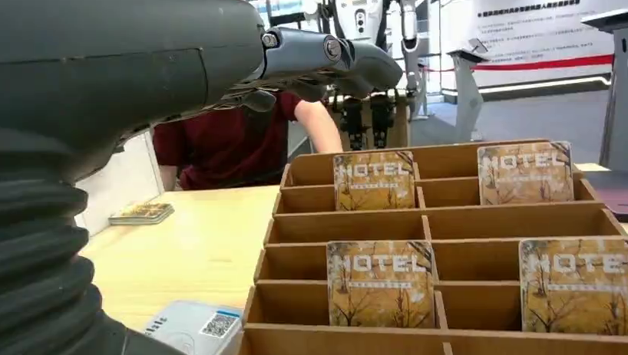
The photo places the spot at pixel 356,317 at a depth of 171 millimeters.
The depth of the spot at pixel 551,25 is 3323 millimeters.
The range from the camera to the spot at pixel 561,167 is 193 millimeters.
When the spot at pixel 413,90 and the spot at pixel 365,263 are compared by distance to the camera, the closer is the spot at pixel 365,263.
